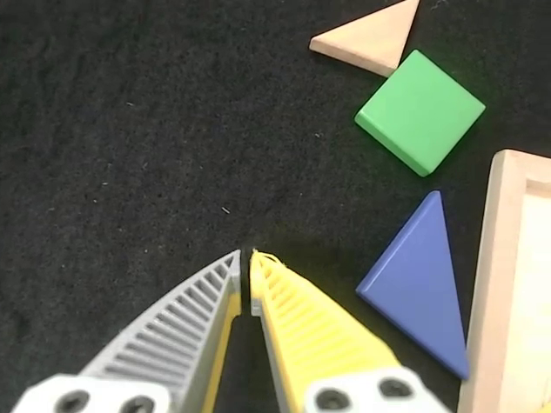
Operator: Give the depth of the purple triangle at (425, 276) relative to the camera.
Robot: 13.7 centimetres.
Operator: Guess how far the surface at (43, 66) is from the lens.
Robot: 14.7 centimetres.
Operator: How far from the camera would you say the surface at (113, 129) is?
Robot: 14.5 centimetres.
